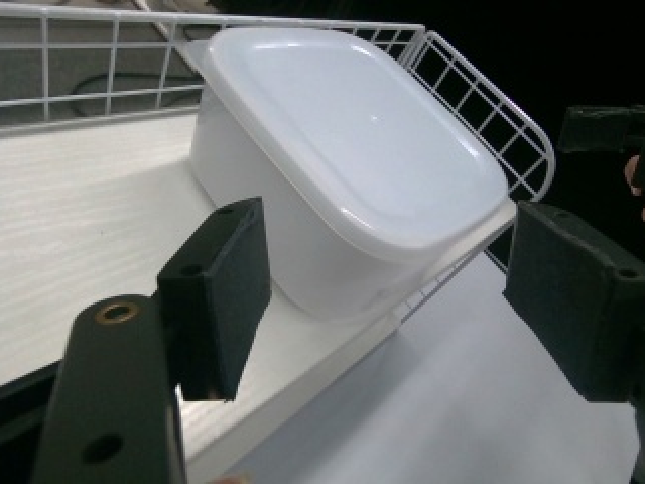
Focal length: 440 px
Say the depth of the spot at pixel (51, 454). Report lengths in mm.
49
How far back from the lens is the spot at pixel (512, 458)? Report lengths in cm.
42.9
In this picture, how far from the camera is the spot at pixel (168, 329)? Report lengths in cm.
7.7
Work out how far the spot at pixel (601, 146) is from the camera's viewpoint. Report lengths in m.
0.236
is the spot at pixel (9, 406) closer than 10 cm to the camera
yes
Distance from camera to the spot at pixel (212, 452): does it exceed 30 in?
no
